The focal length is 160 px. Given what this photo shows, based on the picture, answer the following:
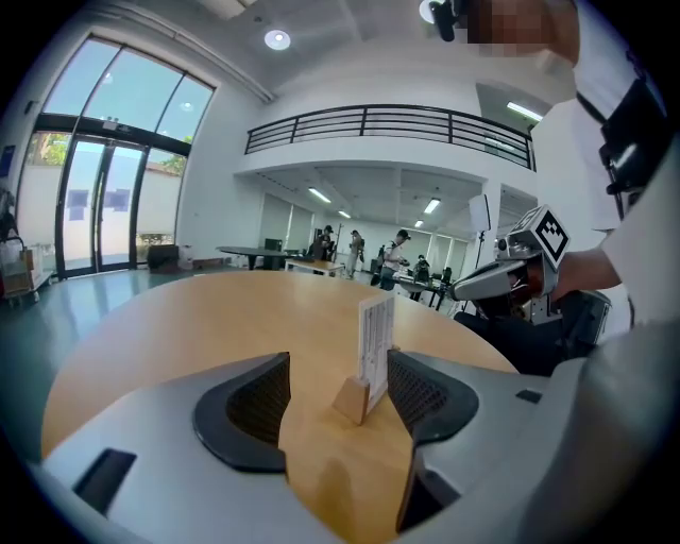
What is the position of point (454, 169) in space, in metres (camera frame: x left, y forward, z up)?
(-1.580, 1.661, 1.487)

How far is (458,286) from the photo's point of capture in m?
0.18

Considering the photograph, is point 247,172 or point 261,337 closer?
point 261,337

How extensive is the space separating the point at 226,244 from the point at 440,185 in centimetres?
496.8

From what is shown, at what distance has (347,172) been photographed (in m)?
3.03

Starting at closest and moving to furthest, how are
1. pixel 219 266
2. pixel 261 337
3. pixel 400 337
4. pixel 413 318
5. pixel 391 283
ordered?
pixel 261 337 → pixel 400 337 → pixel 413 318 → pixel 391 283 → pixel 219 266

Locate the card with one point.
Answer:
(376, 336)

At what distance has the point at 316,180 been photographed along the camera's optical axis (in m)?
3.46

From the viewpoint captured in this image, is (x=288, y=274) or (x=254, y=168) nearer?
(x=288, y=274)

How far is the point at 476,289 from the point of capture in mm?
167

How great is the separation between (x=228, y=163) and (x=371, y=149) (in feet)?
10.61

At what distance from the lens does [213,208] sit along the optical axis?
291.5 centimetres

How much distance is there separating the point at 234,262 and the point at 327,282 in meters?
4.15

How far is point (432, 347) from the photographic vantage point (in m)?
0.31

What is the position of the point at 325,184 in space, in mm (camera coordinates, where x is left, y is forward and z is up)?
(315, 3720, 2383)

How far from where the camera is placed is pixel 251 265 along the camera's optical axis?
1657mm

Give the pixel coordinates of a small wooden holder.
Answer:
[352, 400]

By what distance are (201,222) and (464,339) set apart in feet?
14.16

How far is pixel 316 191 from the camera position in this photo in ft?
12.76
